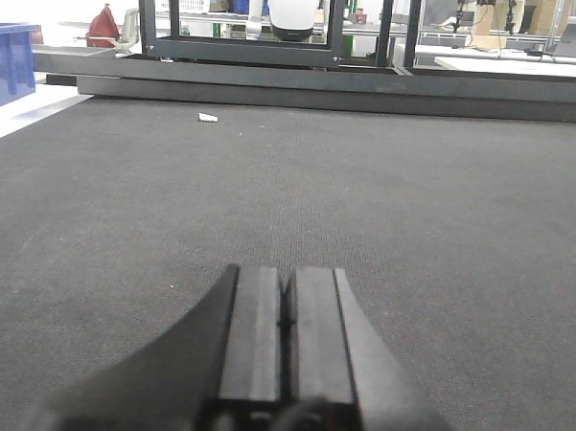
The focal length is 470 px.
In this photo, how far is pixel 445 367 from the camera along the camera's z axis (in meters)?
0.31

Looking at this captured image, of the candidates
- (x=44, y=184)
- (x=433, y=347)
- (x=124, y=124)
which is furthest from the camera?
(x=124, y=124)

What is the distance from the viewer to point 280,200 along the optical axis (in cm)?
53.3

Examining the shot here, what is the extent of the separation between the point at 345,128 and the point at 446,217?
1.195ft

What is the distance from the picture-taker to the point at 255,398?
74 mm

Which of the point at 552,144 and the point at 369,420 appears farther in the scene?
the point at 552,144

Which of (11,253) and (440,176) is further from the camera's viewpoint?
(440,176)

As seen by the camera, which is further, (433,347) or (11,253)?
(11,253)

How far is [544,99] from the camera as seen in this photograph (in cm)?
94.9

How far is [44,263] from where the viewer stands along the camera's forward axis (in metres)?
0.38

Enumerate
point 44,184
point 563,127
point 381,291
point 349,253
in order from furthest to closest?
point 563,127, point 44,184, point 349,253, point 381,291

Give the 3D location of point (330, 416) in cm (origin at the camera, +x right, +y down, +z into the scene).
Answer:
(0.6, 3.1, 7.4)

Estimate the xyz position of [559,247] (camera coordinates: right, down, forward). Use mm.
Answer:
(263, 31, 470)

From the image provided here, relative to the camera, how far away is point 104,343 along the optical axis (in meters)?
0.30

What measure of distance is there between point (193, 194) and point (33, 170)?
0.706 ft

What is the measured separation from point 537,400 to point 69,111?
2.775ft

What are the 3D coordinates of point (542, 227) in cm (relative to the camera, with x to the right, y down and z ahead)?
(26.9, 1.2, 51.2)

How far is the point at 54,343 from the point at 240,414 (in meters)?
0.27

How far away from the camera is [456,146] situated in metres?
0.78

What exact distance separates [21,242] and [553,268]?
0.47 metres

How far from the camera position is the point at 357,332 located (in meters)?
0.09

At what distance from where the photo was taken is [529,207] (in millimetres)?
561

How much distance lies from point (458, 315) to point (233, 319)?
0.30 meters
